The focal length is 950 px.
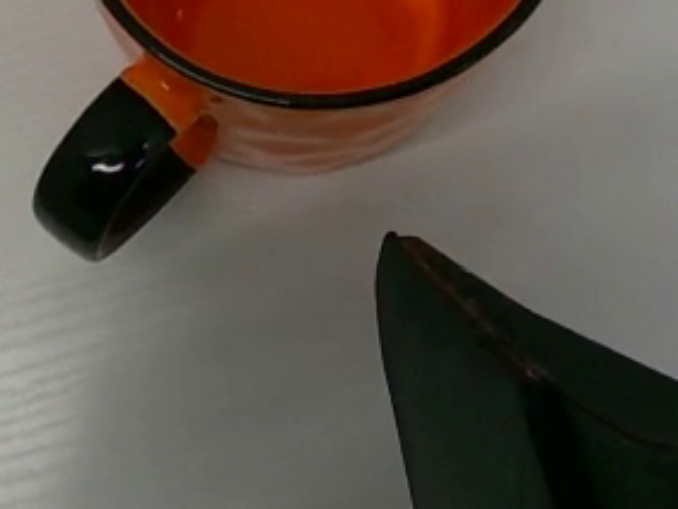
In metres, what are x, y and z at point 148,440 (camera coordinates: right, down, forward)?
(-0.044, 0.043, 0.223)

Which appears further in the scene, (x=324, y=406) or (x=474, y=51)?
(x=324, y=406)

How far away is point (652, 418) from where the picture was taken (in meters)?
0.083

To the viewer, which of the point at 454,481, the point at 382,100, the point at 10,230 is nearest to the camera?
the point at 454,481

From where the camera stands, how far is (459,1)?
0.220 meters

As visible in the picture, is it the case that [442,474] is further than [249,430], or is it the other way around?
[249,430]

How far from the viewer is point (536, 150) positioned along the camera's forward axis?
24.1 cm

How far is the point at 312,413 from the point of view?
0.229 m

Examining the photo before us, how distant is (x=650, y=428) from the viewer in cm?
8.0

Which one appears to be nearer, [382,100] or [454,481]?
[454,481]

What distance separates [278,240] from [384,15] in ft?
0.203

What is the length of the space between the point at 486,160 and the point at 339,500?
0.087m

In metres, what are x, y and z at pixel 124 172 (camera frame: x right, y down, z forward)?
(-0.036, -0.014, 0.156)

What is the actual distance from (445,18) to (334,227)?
0.186 ft

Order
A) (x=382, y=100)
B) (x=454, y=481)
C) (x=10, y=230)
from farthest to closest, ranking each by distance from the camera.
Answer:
(x=10, y=230) → (x=382, y=100) → (x=454, y=481)

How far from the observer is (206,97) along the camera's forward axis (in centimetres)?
15.5

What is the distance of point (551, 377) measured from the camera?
9.3 centimetres

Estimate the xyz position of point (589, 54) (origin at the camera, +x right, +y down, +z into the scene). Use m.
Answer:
(0.062, -0.050, 0.245)

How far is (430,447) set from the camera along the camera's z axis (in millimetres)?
125

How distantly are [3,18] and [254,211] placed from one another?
0.264 feet

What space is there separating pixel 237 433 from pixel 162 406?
0.018 metres

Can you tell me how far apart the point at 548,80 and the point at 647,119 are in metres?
0.025

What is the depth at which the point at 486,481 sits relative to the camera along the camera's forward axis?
103 millimetres
